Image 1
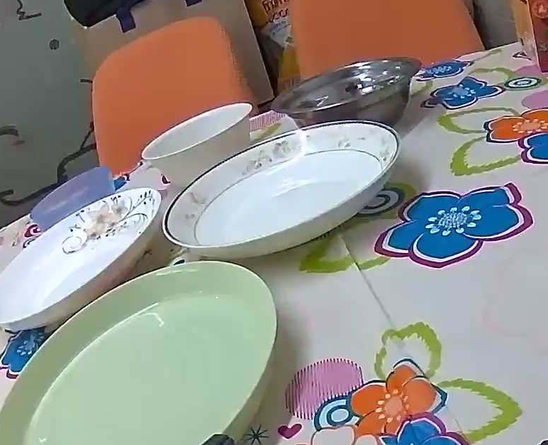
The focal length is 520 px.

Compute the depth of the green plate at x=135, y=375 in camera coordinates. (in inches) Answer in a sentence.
Seen from the camera, the green plate at x=135, y=375 lies at a depth of 11.4 inches.
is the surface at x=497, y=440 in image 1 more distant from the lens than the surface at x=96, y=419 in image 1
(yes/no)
No.
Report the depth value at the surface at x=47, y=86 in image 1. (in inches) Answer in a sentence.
The distance from the camera to the surface at x=47, y=86 in image 1 comes out to 63.6 inches.
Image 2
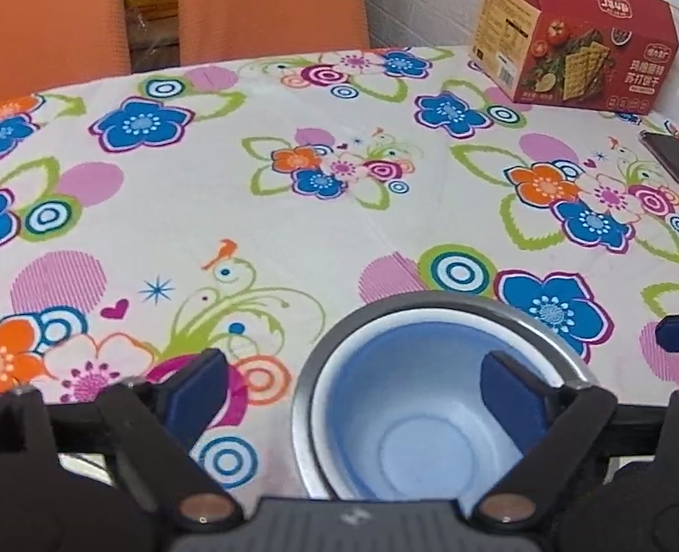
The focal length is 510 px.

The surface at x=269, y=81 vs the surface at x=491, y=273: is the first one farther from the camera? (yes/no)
Yes.
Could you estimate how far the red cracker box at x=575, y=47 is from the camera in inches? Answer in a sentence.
Looking through the camera, the red cracker box at x=575, y=47 is about 18.9 inches away.
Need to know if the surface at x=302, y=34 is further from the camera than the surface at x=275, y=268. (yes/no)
Yes.
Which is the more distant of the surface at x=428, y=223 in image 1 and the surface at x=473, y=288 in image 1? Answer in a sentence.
Of the surface at x=428, y=223 in image 1 and the surface at x=473, y=288 in image 1, the one sitting further away is the surface at x=428, y=223 in image 1.
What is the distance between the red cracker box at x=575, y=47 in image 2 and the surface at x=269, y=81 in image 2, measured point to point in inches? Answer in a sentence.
A straight line from the red cracker box at x=575, y=47 in image 2 to the surface at x=269, y=81 in image 2 would be 13.2 inches long.
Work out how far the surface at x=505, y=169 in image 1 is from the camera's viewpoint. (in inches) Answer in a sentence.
The distance from the camera to the surface at x=505, y=169 in image 1 is 13.4 inches.
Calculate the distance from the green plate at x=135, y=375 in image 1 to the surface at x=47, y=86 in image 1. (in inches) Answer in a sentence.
Going straight from the green plate at x=135, y=375 in image 1 to the surface at x=47, y=86 in image 1 covers 62.7 inches.
